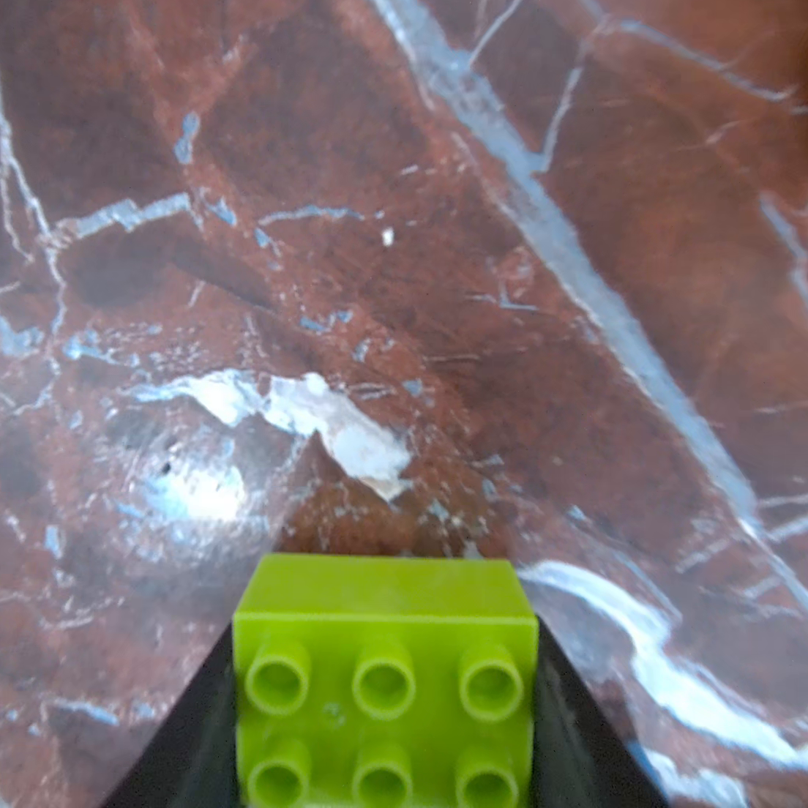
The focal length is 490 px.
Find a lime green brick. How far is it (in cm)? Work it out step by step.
Position in the image: (385, 653)
Edges: (237, 681), (533, 681)
Size in the image = 533 - 237 = 296 px
True size ≈ 4.8 cm
Distance from the camera = focal length * true size / size in the image = 490 * 4.8 / 296 = 7.9 cm
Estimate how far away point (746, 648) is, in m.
0.104
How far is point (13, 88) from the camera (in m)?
0.088
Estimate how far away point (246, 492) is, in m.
0.100
